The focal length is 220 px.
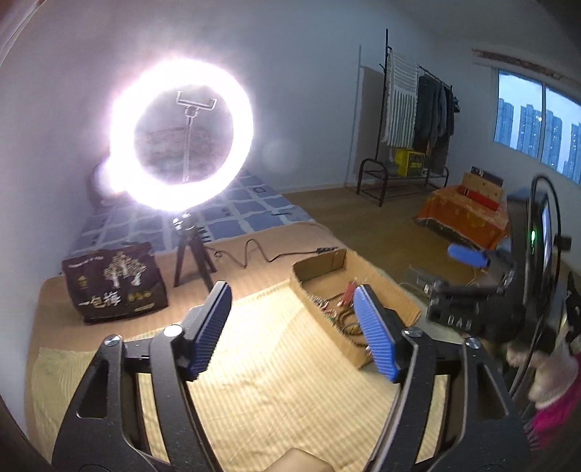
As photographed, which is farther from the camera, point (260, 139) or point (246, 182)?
point (260, 139)

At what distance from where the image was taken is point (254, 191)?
113.2cm

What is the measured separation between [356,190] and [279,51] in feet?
4.813

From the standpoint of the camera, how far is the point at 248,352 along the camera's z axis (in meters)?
0.351

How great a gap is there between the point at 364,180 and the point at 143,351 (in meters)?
2.509

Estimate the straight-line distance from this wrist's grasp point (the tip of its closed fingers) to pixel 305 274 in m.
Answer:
0.393

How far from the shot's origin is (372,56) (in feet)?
5.604

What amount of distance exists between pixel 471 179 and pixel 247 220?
1794 mm

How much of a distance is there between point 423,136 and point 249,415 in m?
2.450

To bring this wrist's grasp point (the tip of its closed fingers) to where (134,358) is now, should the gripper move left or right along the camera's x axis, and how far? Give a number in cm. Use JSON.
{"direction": "left", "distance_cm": 5.9}

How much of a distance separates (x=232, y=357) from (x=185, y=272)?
0.283m

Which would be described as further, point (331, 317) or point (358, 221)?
point (358, 221)

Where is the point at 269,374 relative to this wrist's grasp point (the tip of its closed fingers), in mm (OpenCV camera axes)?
(-36, 207, 184)

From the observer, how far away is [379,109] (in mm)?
2051

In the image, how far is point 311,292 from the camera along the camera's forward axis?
49.1cm

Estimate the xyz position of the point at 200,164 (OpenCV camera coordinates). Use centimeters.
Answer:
(-16.4, -11.6, 36.9)

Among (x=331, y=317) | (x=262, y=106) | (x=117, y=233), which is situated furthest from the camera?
(x=262, y=106)

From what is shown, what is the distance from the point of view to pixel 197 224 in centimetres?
78.4

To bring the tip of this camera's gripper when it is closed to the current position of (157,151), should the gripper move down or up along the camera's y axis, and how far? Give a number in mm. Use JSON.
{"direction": "up", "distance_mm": 162}

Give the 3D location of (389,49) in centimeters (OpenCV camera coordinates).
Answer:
(89.0, -163.8, 139.3)

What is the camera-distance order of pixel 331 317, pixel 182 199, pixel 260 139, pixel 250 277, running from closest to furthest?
pixel 182 199 < pixel 331 317 < pixel 250 277 < pixel 260 139

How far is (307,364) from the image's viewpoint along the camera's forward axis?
0.336m

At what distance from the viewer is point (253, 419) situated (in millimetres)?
239

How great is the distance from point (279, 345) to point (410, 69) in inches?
94.09

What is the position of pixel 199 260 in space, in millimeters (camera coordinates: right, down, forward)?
(-188, 64, 431)

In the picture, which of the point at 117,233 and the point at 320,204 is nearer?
the point at 117,233

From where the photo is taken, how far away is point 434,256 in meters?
1.220
